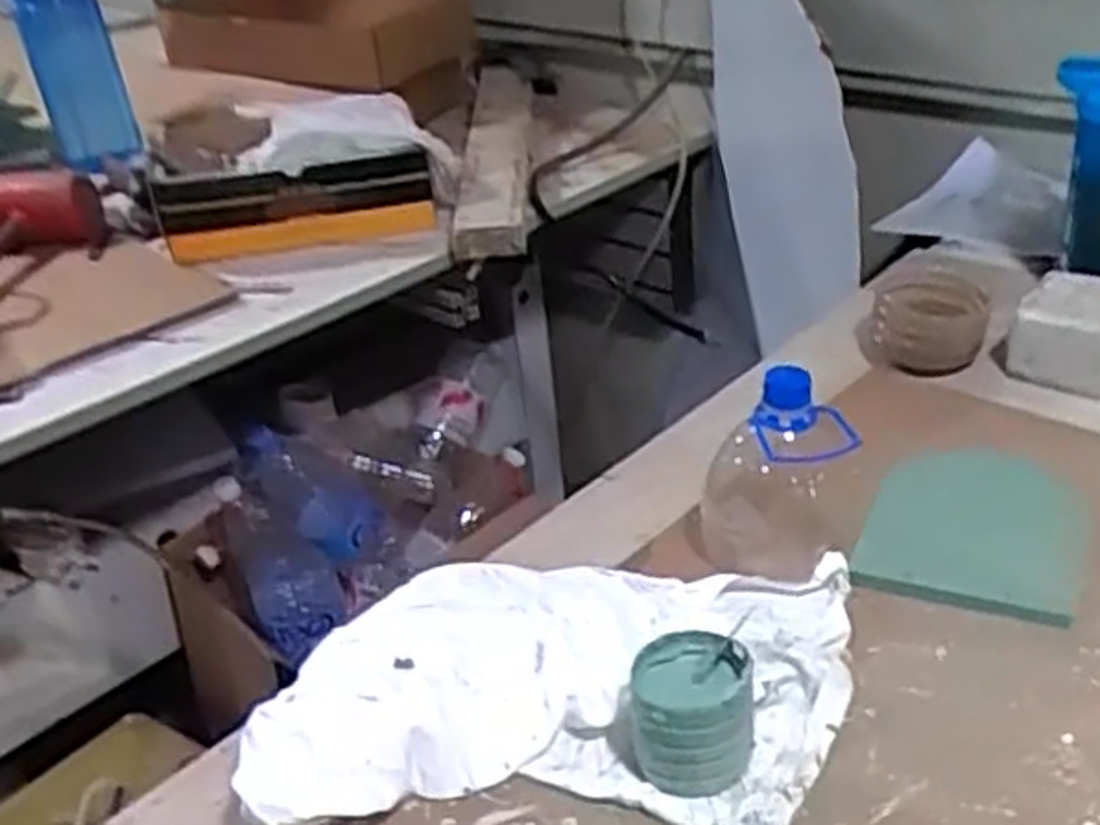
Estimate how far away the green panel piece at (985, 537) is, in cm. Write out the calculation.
Opposite edges: (868, 510), (1086, 555)
Real size ≈ 15.1 cm
Apparent size = sqrt((1086 - 868)^2 + (555 - 510)^2) = 223 px
Focal length ≈ 1130 px
Distance = focal length * real size / apparent size = 1130 * 15.1 / 223 = 76.5 cm
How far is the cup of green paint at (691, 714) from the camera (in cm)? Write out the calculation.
Opposite edges: (691, 630), (691, 798)
Real size ≈ 8.9 cm
Apparent size = 798 - 630 = 168 px
Distance = focal length * real size / apparent size = 1130 * 8.9 / 168 = 59.9 cm
